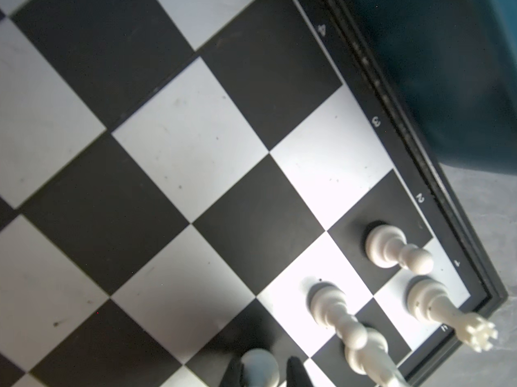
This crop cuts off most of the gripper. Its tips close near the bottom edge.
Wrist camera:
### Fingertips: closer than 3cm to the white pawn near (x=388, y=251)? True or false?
false

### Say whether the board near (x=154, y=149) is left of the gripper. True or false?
true

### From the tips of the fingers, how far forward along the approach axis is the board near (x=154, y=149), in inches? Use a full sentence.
The remaining forward travel before the fingers are even with the board near (x=154, y=149) is 1.1in.

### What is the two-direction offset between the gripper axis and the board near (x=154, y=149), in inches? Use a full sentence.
The in-plane displacement from the gripper axis to the board near (x=154, y=149) amounts to 1.4in left and 2.6in up.

